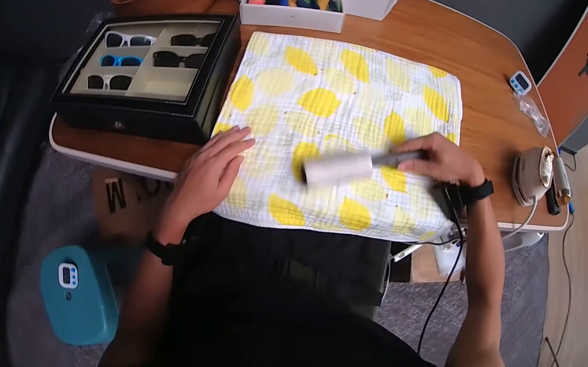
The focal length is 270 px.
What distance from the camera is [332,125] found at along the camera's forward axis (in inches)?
17.81

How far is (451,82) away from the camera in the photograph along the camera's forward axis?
48.0 centimetres

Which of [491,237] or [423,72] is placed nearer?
[491,237]

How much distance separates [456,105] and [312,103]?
0.31 metres

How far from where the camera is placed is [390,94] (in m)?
0.47

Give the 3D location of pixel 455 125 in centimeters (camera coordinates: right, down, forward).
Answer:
(32.5, -11.1, 46.4)

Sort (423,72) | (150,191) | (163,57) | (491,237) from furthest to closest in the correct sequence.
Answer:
(150,191)
(423,72)
(163,57)
(491,237)

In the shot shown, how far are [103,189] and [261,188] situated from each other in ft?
2.78

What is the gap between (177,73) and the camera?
44.3cm

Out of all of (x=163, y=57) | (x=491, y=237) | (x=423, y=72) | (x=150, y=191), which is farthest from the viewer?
(x=150, y=191)

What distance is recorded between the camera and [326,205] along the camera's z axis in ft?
1.33

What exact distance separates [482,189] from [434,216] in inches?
3.76

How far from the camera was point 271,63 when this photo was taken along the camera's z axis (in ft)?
1.51

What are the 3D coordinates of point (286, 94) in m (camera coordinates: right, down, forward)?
(-0.012, -0.155, 0.455)

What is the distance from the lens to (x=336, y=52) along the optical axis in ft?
1.56

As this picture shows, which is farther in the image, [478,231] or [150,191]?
[150,191]

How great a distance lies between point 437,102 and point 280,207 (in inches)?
14.76

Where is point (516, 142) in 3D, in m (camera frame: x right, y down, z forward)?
(0.548, -0.087, 0.490)

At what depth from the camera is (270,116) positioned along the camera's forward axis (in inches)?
17.59

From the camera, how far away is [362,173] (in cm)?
38.9

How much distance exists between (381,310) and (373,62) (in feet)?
3.19

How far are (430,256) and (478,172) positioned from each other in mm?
658

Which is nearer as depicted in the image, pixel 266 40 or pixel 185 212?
pixel 185 212
